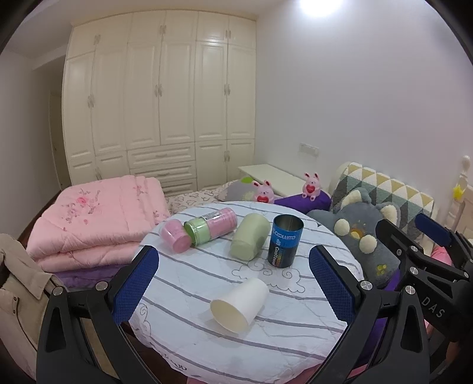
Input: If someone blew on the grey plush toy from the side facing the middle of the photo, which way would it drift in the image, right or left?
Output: right
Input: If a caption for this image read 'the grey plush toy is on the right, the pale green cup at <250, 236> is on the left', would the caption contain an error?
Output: no
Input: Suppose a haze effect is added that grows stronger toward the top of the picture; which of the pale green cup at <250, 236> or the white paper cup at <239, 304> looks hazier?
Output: the pale green cup
